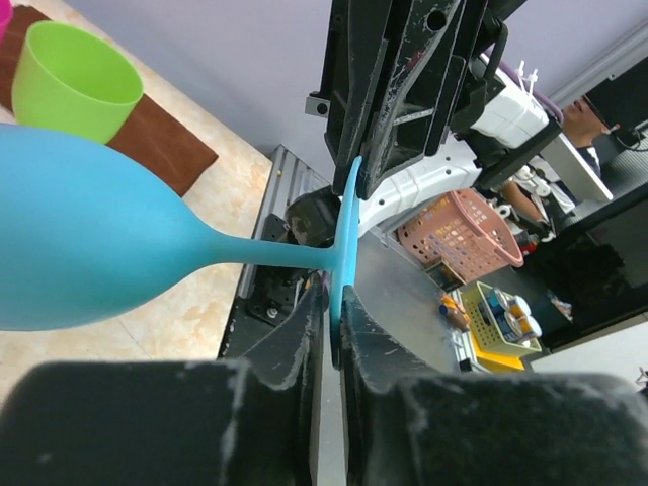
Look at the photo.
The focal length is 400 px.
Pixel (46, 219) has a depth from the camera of 4.7 inches.
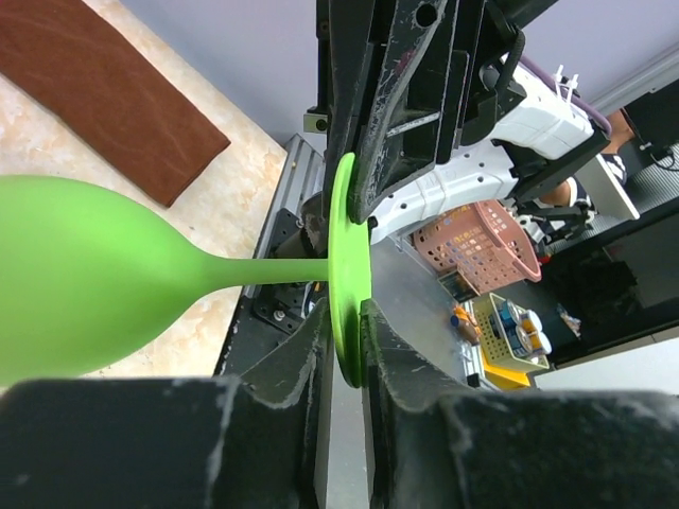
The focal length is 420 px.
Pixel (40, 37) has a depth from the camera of 17.0 inches.
